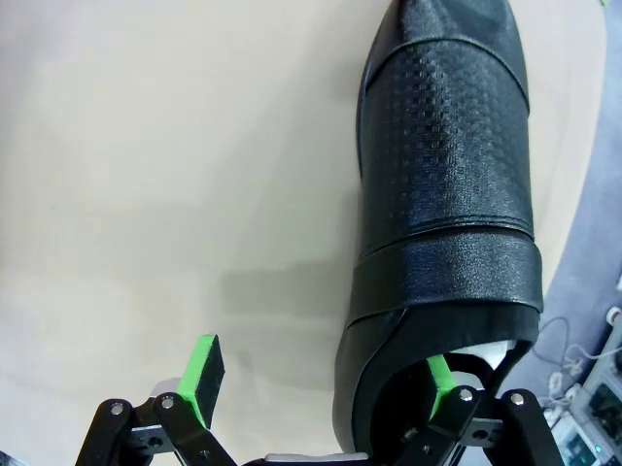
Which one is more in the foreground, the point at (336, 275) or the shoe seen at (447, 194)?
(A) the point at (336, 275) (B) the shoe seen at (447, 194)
B
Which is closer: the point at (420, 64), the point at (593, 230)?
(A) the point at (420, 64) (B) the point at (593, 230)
A
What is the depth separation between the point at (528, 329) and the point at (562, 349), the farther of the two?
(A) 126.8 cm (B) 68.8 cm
A
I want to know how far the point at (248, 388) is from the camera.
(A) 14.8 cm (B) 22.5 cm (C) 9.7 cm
B
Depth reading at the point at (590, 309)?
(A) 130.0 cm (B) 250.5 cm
A
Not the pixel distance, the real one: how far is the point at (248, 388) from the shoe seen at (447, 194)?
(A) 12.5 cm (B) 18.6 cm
B
